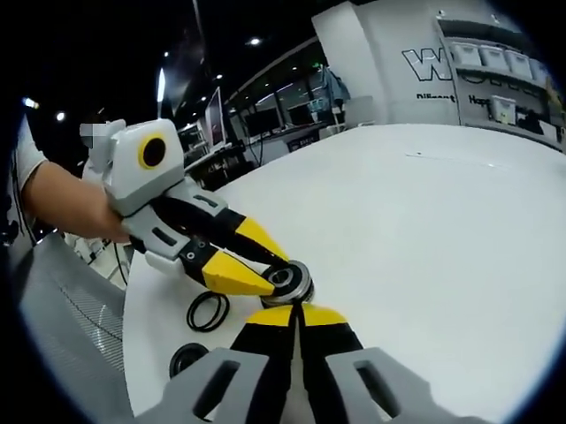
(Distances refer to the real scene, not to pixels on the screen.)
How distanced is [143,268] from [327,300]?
1.111 feet

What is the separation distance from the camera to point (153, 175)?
121 mm

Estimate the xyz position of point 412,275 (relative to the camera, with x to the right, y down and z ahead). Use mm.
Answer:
(91, 43, 114)

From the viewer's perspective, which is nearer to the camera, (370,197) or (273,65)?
(370,197)

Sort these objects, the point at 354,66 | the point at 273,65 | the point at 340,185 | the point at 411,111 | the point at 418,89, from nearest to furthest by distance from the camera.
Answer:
1. the point at 340,185
2. the point at 411,111
3. the point at 418,89
4. the point at 354,66
5. the point at 273,65

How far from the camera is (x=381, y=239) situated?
0.524ft

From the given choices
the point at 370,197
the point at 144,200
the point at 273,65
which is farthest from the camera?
the point at 273,65

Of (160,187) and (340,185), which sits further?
(340,185)

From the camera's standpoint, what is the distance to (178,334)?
126 millimetres

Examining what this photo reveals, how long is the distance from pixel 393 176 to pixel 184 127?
200.70 inches

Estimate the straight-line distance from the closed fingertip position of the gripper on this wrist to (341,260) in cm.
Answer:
5.7

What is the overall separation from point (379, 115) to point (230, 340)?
2.566m

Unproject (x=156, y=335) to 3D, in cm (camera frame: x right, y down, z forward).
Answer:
(-13.9, 12.2, 12.7)

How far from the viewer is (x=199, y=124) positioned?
13.313 feet

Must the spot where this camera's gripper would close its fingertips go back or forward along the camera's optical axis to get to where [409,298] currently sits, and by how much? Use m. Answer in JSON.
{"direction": "back", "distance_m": 0.026}

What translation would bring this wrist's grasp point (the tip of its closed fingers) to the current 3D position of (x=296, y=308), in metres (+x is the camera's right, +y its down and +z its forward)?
(0.000, -0.003, -0.015)

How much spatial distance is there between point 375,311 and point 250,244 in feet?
0.336

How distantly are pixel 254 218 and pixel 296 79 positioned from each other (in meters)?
3.875

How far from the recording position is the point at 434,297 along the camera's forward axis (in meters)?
0.090

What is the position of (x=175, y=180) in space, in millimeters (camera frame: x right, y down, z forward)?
(-110, -35, 153)

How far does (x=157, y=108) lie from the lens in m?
2.594

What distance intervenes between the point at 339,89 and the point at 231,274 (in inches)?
101.92

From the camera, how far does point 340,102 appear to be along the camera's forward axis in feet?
6.698

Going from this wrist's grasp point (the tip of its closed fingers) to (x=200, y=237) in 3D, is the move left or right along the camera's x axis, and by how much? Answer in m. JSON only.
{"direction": "left", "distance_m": 0.070}

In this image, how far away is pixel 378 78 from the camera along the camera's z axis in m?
1.682

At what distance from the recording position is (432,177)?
22.2 centimetres

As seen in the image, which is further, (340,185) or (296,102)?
(296,102)
